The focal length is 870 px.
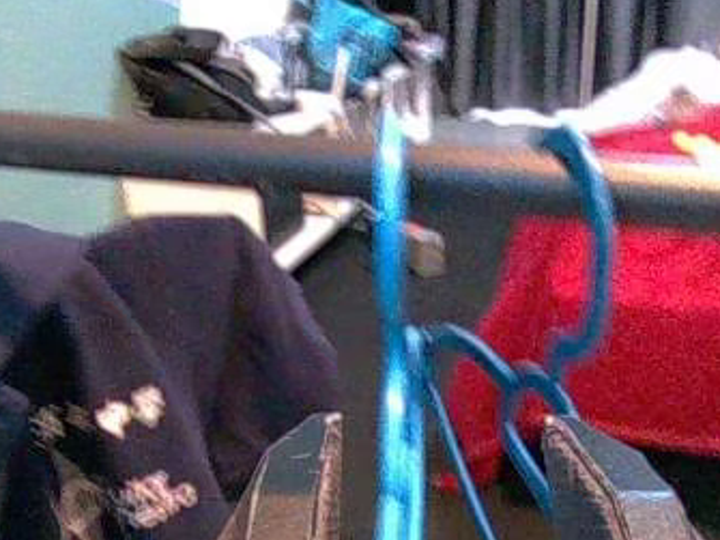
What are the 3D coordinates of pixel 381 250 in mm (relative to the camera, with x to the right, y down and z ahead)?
(5, -4, 204)

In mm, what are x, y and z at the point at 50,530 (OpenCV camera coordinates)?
(-120, 101, 332)

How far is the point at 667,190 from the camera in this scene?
0.604 feet

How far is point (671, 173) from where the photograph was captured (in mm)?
186

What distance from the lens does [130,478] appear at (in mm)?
330

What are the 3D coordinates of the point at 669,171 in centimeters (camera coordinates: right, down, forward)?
(6.6, -2.1, 18.6)

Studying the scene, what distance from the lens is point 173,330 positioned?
1.170 feet

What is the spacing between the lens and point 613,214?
188 mm

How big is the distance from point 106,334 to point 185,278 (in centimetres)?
5.0

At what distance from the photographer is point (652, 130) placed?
1.572 metres

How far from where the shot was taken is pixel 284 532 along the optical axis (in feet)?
0.268

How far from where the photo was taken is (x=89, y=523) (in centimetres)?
33.6

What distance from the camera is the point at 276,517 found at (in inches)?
3.30
